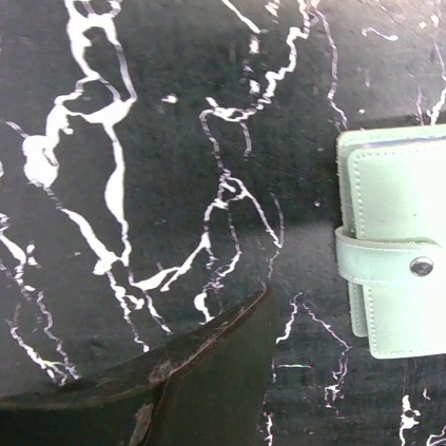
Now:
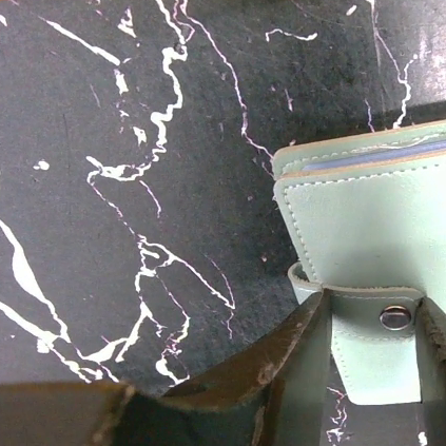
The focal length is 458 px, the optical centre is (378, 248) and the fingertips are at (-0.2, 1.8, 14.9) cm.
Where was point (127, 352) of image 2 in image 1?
[174, 282]
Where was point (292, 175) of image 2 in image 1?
[362, 147]
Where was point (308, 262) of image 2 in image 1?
[360, 220]
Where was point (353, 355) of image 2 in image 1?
[382, 303]
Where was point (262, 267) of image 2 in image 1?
[313, 210]
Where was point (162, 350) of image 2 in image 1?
[206, 283]
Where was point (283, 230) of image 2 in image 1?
[337, 181]
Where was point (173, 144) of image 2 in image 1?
[277, 98]
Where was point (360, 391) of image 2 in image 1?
[381, 340]
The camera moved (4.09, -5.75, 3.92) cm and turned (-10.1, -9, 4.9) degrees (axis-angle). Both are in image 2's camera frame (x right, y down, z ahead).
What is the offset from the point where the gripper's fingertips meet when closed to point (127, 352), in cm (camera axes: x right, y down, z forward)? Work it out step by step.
Same point in image 1: (174, 282)
Lens distortion: small
With the camera's turn undone = (174, 282) rotated by (10.1, 9, -4.9) degrees = (255, 215)
Shift in y = 215 - 352 = -137 px
Pixels from centre = 215 - 248 = -33 px
Depth = (focal length · move down - pixels from centre · move ahead) / shift = (458 · (-5.75) - (-33) · 3.92) / (-137) = (-2633.5 - (-129.36)) / (-137) = -2504.14 / (-137) = 18.3 cm
Right of the camera = (x - centre x) · depth / focal length = (127 - 378) · 18.3 / 458 = -10.0 cm
Down from the camera = (y - centre y) · depth / focal length = (352 - 248) · 18.3 / 458 = 4.2 cm
Offset = (right, down, depth) - fingertips = (-10.0, 4.2, 18.3) - (-0.2, 1.8, 14.9) = (-9.8, 2.4, 3.4) cm
If I closed now, would that point be between the fingertips? no
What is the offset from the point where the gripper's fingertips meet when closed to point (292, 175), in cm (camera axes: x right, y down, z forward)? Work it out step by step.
Same point in image 1: (362, 147)
Lens distortion: small
With the camera's turn undone = (362, 147) rotated by (10.1, 9, -4.9) degrees = (423, 56)
Shift in x = 423 - 292 = 131 px
Pixels from centre = 423 - 378 = 45 px
Depth = (focal length · move right - pixels from centre · move ahead) / shift = (458 · 4.09 - 45 · 3.92) / 131 = (1873.22 - 176.4) / 131 = 1696.82 / 131 = 13.0 cm
Right of the camera = (x - centre x) · depth / focal length = (292 - 378) · 13.0 / 458 = -2.4 cm
Down from the camera = (y - centre y) · depth / focal length = (175 - 248) · 13.0 / 458 = -2.1 cm
Offset = (right, down, depth) - fingertips = (-2.4, -2.1, 13.0) - (-0.2, 1.8, 14.9) = (-2.2, -3.9, -1.9) cm
If I closed now, would that point be between the fingertips? no
